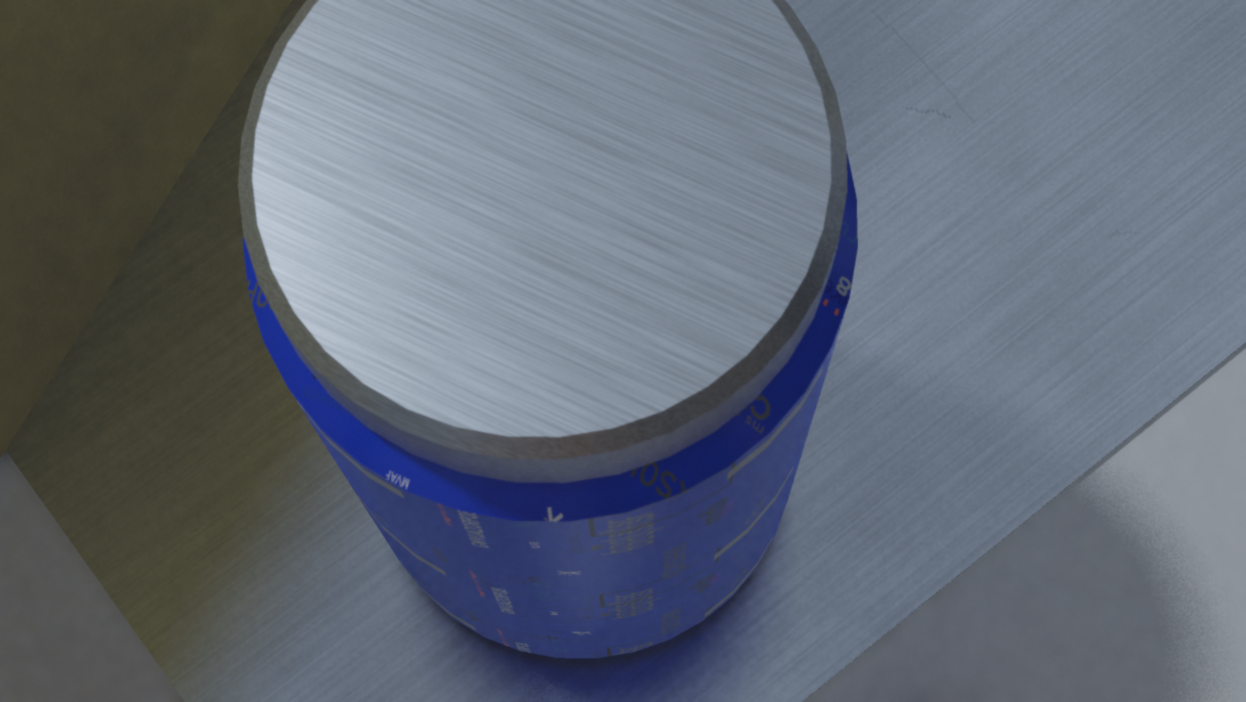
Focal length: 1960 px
From the camera's viewpoint, the farther of the jar near [554, 291] and the point at [229, 338] is the point at [229, 338].
Between the point at [664, 145] and the point at [24, 178], the one lying at greater depth is the point at [24, 178].
The camera depth at the point at [615, 246] is 21.7 cm.
